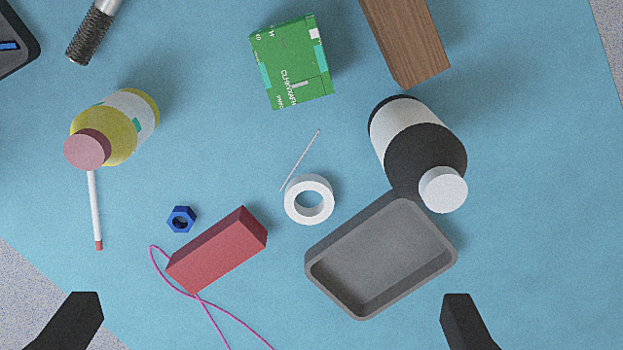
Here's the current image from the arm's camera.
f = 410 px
[request] What's the distance from my viewpoint to the block at pixel 406,39, in inches? No need to be exact.
[reply] 13 inches
[request] Report the depth value at the surface at 307,242. [inches] No need to be exact.
[reply] 19 inches
[request] Checking: how far is the bottle at pixel 419,153 from my camera right now, in inches? No need to be exact.
[reply] 12 inches
[request] From the camera, how far is the surface at 323,144, in inches? No need to be exact.
[reply] 17 inches
[request] depth of the surface at 42,265
[inches] No need to be exact.
[reply] 19 inches
